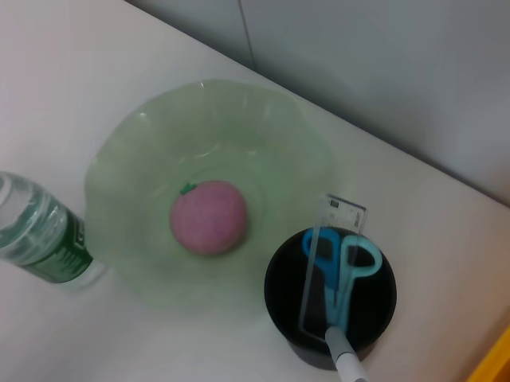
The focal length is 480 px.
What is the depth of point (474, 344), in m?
0.373
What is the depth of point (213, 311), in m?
0.412
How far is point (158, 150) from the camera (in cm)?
45.9
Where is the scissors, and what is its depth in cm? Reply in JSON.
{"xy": [340, 274], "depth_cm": 32.9}
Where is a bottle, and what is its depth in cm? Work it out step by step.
Pixel: (41, 234)
Edge pixels: (27, 270), (61, 203)
Apparent size = sqrt((61 - 27)^2 + (270 - 203)^2) = 75 px
Actual size ≈ 5.7 cm
Distance from the camera = focal length * actual size / apparent size = 480 * 5.7 / 75 = 36.5 cm
